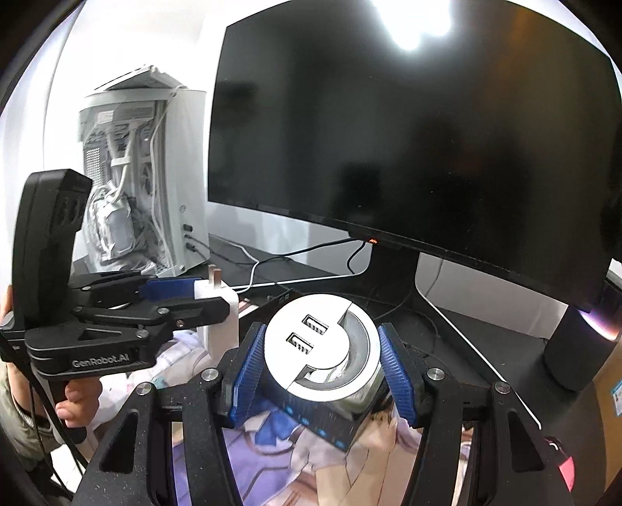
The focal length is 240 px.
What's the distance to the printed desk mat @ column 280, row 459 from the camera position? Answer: 17.8 cm
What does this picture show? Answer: A desk with a large dark monitor, a white computer case and an illustrated mat, where a black gripper is around a round white device with USB ports while a hand holds another gripper on the left.
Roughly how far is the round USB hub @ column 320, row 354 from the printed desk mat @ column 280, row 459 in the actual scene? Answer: 16.5 cm
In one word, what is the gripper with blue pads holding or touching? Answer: Hub
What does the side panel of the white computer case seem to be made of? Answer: It seems to be made of clear glass or plastic.
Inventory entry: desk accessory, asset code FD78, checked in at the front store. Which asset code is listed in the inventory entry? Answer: The asset code listed is FD78.
